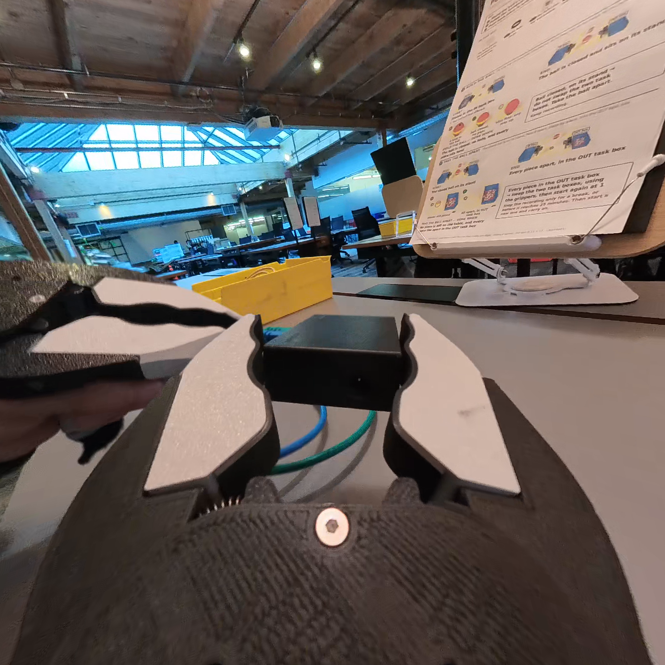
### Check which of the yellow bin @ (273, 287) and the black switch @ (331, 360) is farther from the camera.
yellow bin

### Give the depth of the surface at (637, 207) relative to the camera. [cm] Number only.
28.2

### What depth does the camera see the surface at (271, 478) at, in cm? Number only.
21.5

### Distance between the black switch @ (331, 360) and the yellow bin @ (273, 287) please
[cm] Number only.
51.6

